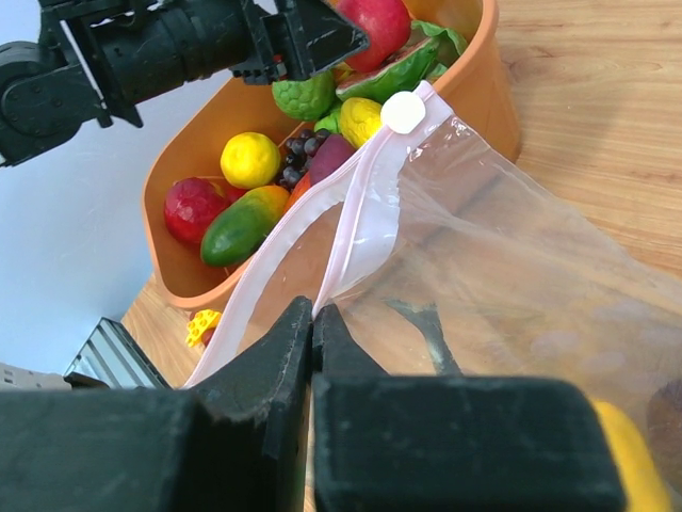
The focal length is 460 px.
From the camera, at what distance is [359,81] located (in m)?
0.45

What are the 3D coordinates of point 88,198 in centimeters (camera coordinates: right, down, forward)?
(-40.2, -9.1, 71.7)

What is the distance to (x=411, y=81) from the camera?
429 mm

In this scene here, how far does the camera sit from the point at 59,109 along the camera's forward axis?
29.3 centimetres

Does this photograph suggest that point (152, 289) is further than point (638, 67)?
Yes

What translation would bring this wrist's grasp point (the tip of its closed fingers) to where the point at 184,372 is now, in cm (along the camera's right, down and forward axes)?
(-20.1, 13.9, 46.0)

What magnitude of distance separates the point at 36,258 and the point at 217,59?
1.773ft

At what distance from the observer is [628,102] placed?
1.412ft

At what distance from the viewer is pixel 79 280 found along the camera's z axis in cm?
74.6

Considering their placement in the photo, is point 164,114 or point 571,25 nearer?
point 571,25

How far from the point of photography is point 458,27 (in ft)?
1.43

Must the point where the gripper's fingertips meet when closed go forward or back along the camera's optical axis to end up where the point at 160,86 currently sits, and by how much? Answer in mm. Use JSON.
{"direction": "forward", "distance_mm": 178}

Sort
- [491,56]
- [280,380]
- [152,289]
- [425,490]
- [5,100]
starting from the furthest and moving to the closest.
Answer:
[152,289] → [491,56] → [5,100] → [280,380] → [425,490]

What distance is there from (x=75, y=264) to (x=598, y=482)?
0.83m

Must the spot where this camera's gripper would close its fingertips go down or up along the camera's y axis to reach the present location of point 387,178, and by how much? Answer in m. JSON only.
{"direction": "up", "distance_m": 0.045}

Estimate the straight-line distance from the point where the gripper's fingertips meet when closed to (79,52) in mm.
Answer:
253

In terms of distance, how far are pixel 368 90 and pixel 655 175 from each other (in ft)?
0.86

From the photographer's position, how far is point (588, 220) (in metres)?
0.40

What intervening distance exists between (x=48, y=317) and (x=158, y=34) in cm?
60.5

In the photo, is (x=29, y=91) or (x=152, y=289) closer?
(x=29, y=91)

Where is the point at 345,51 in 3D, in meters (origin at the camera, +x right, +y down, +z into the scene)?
(0.004, -0.170, 0.379)

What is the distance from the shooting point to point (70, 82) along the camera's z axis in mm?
288

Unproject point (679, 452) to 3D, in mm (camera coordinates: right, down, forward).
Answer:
(210, 122, 286)

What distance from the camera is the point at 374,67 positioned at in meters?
0.44

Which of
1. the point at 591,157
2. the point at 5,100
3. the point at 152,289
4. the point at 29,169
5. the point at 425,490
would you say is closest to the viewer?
the point at 425,490

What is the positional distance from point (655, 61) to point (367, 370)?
50.0 cm

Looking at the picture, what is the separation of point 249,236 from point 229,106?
0.18 m
